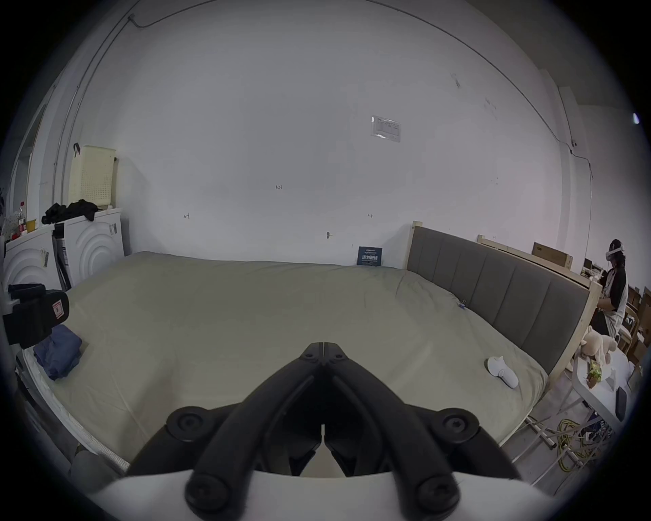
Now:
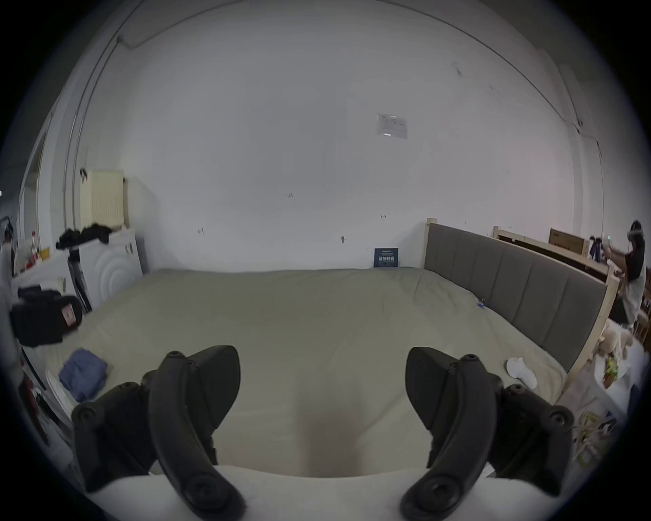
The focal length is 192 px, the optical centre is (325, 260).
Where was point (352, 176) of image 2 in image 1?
[342, 174]
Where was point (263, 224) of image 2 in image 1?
[250, 213]
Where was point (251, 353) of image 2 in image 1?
[230, 339]
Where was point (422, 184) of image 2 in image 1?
[411, 188]
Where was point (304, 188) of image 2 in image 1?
[294, 181]
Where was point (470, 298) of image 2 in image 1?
[451, 299]
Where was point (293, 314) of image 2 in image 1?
[274, 304]
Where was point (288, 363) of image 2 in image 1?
[267, 350]
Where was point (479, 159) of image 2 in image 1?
[469, 169]
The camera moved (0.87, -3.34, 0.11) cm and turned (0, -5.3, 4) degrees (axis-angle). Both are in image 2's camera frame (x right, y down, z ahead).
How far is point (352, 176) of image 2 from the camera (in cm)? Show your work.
In image 1: (342, 174)
Lens distortion: small
Corrected for the turn = (342, 174) rotated by (0, 5.3, -4) degrees = (354, 171)
Disparity in y = 171 - 176 = -5 px, too small to triangulate
Depth: about 113.9 cm
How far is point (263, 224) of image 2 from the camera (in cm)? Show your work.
In image 1: (250, 213)
Lens distortion: small
Corrected for the turn = (250, 213) rotated by (0, 5.3, -4) degrees = (267, 219)
Disparity in y = 219 - 224 = -5 px, too small to triangulate
Depth: about 117.9 cm
